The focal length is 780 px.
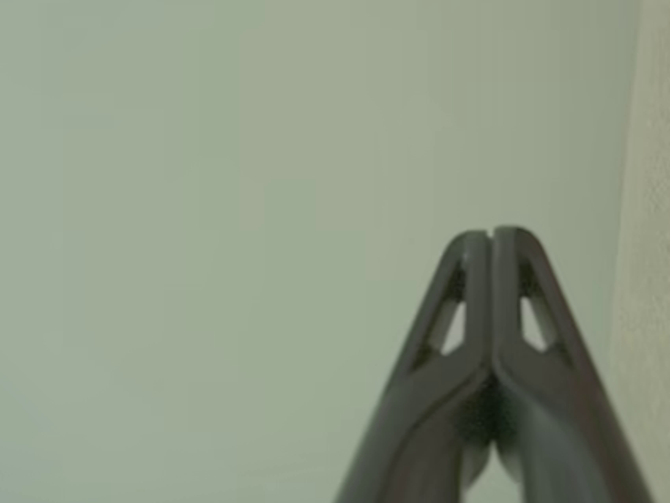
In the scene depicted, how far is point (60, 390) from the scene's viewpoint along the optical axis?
3.519ft

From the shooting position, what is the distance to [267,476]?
3.818 ft

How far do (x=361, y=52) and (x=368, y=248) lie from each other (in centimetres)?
24.6

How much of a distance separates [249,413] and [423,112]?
493 mm

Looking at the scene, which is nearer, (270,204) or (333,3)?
(333,3)

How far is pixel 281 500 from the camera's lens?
1192mm

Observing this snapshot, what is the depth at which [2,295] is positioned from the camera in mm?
992

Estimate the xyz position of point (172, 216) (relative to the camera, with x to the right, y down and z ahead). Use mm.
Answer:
(-178, -41, 919)

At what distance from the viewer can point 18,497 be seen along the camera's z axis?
1196 millimetres

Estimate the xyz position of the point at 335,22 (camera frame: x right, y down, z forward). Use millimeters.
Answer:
(1, -231, 783)

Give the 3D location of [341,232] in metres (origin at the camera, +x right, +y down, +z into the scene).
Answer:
(0.010, -0.023, 0.927)

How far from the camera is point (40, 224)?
0.932 m

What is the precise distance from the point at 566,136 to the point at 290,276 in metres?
0.369

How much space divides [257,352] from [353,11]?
46.2cm

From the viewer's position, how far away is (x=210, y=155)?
34.41 inches

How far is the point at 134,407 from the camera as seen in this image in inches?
42.79

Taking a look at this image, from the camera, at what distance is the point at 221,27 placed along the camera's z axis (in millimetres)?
791

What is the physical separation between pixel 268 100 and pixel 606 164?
15.13 inches

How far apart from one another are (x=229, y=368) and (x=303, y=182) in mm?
292
